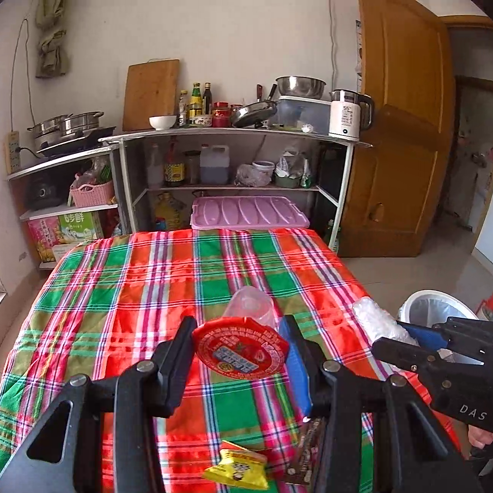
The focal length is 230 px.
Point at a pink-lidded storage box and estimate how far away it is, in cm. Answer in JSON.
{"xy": [212, 212], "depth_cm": 107.2}
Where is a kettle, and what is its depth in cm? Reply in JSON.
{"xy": [344, 117], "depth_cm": 78.5}
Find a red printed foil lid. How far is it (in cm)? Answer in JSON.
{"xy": [239, 348], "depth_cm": 10.2}
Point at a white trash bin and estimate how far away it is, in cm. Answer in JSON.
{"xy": [429, 307], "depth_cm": 35.6}
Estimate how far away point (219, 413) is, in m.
0.203
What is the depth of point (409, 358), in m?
0.115
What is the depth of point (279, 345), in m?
0.098
